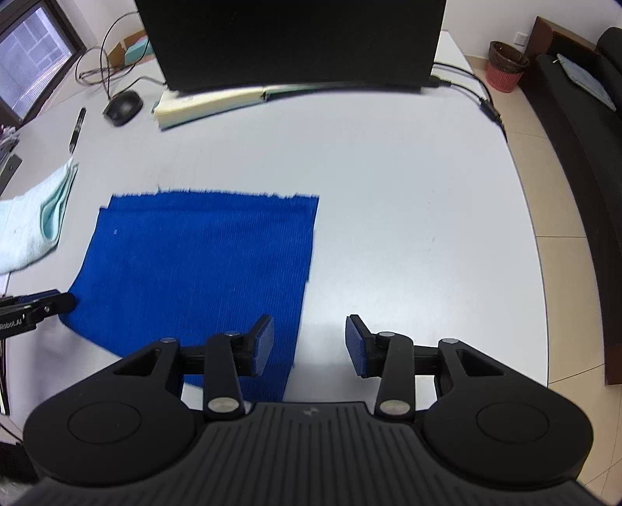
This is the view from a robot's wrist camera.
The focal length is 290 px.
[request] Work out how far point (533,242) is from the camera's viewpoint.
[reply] 20.7 centimeters
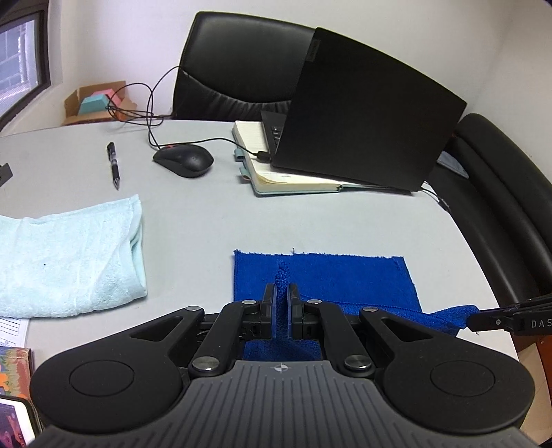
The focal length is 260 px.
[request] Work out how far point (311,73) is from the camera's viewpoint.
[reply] 29.0 centimeters
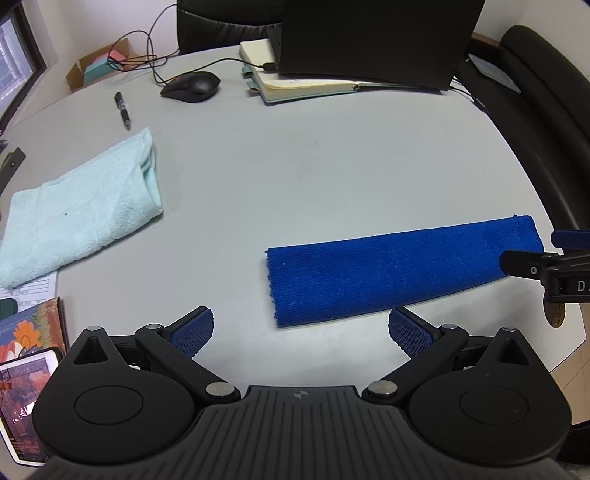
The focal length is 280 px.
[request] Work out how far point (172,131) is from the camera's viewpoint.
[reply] 34.1 centimeters
